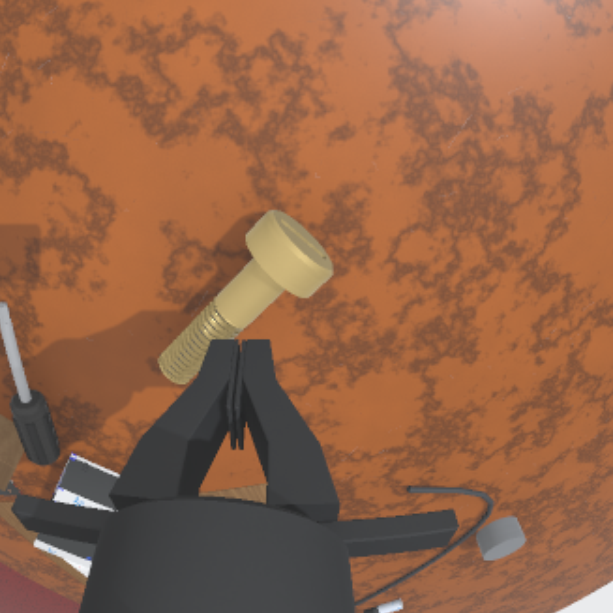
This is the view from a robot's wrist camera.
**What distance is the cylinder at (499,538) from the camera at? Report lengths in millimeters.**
361 mm

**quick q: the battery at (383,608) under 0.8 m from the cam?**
Yes

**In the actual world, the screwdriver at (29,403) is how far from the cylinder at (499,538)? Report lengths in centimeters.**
41.5 cm

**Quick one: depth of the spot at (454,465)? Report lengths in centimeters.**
31.1 cm

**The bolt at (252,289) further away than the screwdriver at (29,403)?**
No

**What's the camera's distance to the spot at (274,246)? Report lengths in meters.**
0.165 m

